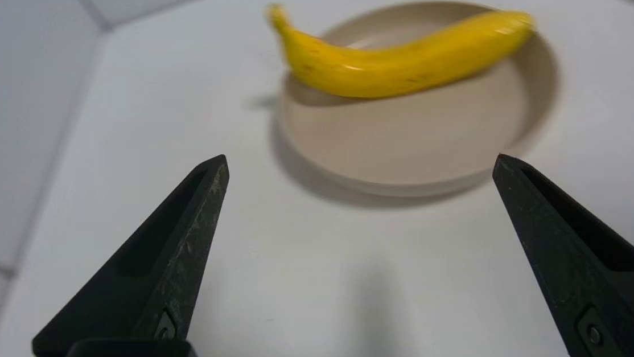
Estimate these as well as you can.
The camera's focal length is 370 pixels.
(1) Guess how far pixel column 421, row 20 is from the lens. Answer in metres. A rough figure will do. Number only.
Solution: 0.33
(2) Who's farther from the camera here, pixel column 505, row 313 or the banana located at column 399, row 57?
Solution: banana located at column 399, row 57
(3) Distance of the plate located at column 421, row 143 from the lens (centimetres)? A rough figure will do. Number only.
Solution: 27
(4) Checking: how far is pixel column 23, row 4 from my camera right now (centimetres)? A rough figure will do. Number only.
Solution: 41
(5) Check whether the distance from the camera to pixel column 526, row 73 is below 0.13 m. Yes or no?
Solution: no
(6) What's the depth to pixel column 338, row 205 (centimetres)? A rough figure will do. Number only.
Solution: 26
